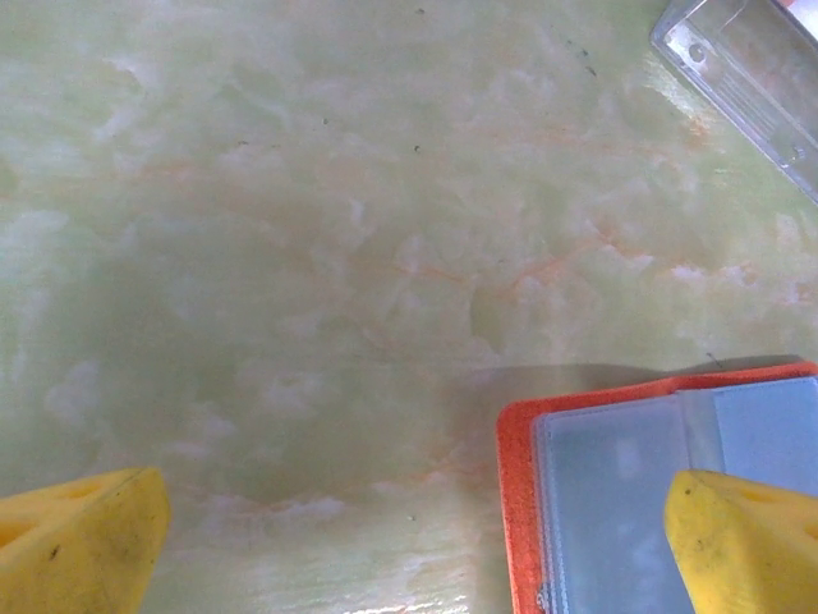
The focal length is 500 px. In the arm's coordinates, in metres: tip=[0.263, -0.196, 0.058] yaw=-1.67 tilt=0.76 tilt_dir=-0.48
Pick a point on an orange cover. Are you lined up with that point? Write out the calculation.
Orange cover: at (515, 440)
Going straight down, the gripper lands at: (359, 443)
Error right in the picture ~ 0.044 m
Error up in the picture ~ 0.000 m
Picture right, in the arm's axes = (cos(yaw), sin(yaw)) = (cos(-1.67), sin(-1.67)) = (-0.099, -0.995)
Picture up, in the arm's axes = (-sin(yaw), cos(yaw)) = (0.995, -0.099)
Move = error right * picture right + error up * picture up = 0.044 * (-0.099, -0.995) + 0.000 * (0.995, -0.099) = (-0.004, -0.044) m
Target = tip + move = (0.263, -0.196) + (-0.004, -0.044) = (0.259, -0.240) m
Length of the move = sqrt((-0.004)**2 + (-0.044)**2) = 0.044 m
Lined up (within 0.02 m)? 0.044 >= 0.02, so no
